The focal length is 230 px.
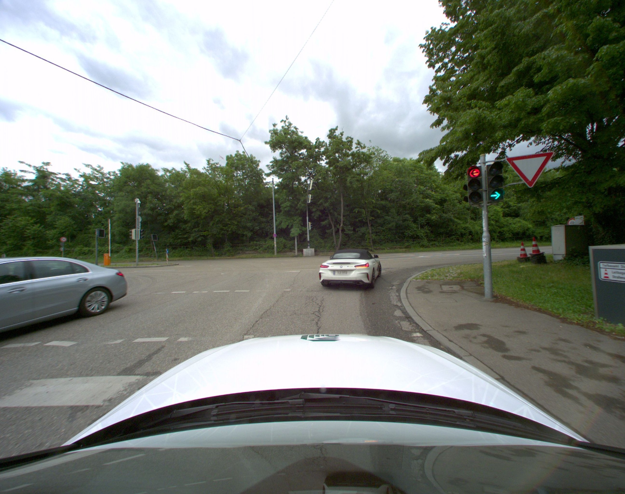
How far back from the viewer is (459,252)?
2447 centimetres

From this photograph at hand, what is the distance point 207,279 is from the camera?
36.4 ft

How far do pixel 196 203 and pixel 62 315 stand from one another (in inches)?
987

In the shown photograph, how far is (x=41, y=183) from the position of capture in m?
35.2

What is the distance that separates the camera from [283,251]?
103 ft

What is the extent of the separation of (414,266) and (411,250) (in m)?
17.8

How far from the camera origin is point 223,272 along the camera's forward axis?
1405cm

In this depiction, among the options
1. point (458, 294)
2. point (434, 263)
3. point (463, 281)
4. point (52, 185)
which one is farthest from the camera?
point (52, 185)

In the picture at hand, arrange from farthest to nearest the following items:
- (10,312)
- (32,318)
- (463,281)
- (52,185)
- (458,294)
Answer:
1. (52,185)
2. (463,281)
3. (458,294)
4. (32,318)
5. (10,312)

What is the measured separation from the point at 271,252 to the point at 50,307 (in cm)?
2678

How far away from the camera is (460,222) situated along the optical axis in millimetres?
29983

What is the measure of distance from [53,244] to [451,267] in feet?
165

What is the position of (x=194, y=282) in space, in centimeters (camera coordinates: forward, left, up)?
(1042, 546, -161)

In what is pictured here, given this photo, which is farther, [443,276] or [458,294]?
[443,276]

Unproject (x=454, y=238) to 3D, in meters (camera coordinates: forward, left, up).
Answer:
(31.83, -18.75, 0.93)

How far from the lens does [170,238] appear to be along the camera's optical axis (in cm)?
3195

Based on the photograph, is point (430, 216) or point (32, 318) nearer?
point (32, 318)

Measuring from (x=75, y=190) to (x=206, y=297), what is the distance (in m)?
43.5

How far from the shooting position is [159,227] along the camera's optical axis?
35.6 meters

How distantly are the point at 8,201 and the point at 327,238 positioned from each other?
47.5 m

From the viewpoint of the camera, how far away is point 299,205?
29.8m

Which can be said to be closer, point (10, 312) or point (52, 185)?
point (10, 312)

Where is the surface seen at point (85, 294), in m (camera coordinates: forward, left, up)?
(5.21, 5.17, -1.07)
